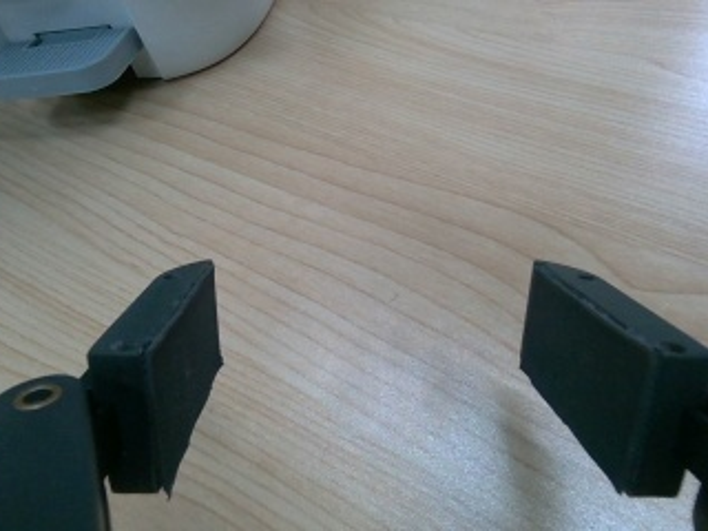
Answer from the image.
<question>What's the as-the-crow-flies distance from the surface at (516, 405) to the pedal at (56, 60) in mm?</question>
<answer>approximately 223 mm</answer>
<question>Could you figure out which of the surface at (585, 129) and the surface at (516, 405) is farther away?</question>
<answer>the surface at (585, 129)</answer>
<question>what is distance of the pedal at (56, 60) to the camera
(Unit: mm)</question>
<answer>approximately 199 mm</answer>
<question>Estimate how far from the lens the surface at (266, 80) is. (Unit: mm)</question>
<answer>approximately 223 mm</answer>
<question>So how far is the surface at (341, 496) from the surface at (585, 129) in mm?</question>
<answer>approximately 149 mm</answer>
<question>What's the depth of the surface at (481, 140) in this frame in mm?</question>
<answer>approximately 181 mm</answer>
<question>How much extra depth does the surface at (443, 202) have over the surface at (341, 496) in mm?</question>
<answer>approximately 51 mm</answer>
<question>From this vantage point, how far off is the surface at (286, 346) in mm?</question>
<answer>approximately 139 mm</answer>
